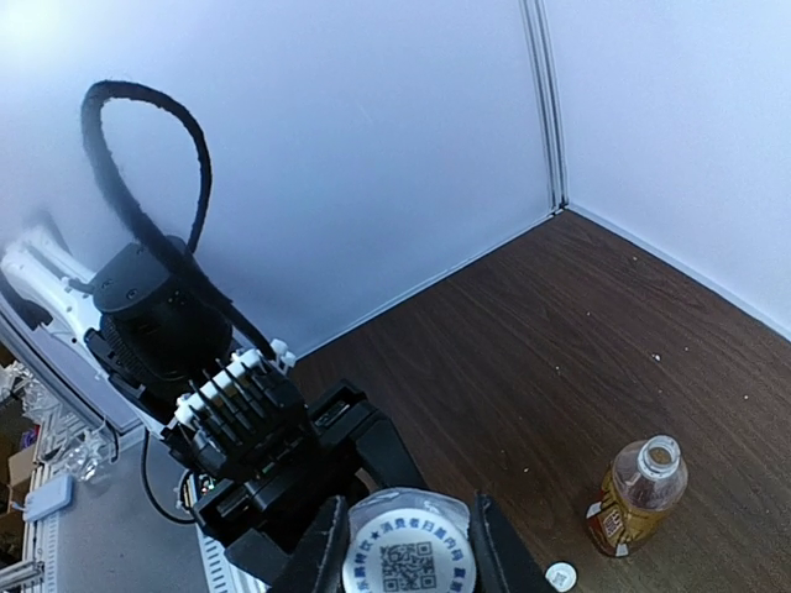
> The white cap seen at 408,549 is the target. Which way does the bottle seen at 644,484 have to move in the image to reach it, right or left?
Left
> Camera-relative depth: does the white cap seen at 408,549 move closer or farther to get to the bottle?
Farther
